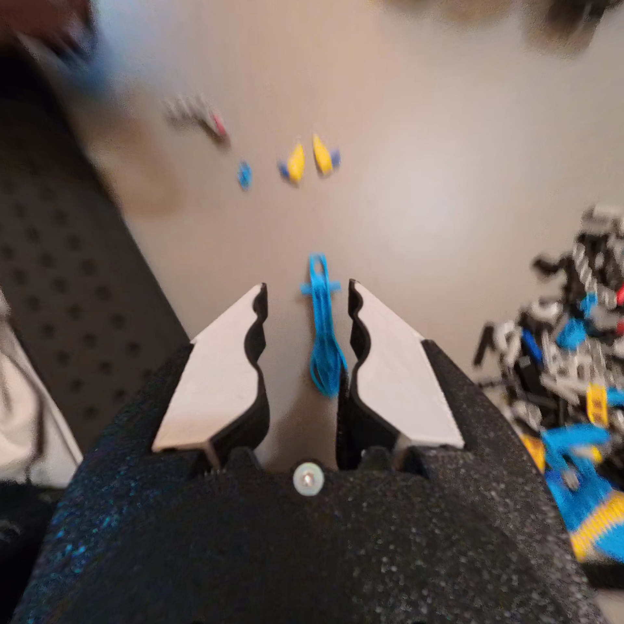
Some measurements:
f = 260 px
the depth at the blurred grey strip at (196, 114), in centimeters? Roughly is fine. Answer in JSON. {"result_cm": 20}
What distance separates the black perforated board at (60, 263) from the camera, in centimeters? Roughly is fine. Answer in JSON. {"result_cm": 18}
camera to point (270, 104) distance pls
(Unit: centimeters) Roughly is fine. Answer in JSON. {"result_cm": 20}
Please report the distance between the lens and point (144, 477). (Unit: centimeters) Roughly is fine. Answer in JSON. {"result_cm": 6}
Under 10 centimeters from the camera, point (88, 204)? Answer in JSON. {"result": false}
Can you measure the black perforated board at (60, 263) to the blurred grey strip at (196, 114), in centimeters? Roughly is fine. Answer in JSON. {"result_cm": 15}
